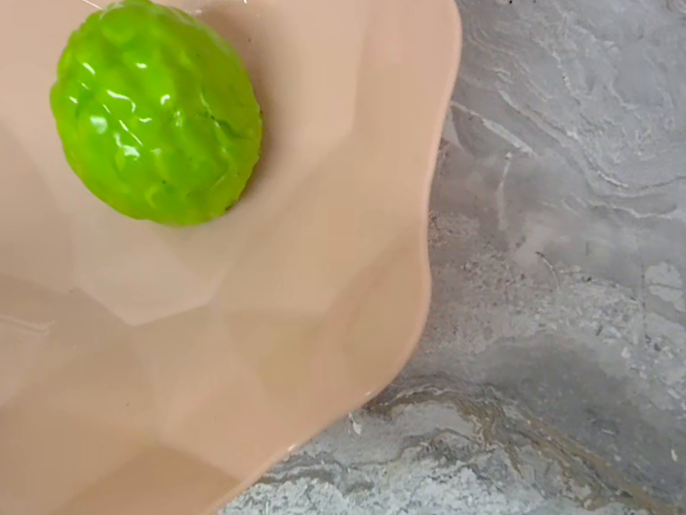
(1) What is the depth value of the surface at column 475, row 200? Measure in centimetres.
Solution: About 24.0 centimetres.
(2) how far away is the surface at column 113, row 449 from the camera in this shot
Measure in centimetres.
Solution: 19.9 centimetres.
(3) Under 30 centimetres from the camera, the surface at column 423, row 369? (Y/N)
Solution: Y.
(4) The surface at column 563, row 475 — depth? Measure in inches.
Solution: Its depth is about 8.0 inches.
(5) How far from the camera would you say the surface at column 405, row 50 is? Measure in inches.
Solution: Depth: 7.9 inches.
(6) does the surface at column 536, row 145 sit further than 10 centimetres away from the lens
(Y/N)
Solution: Y.
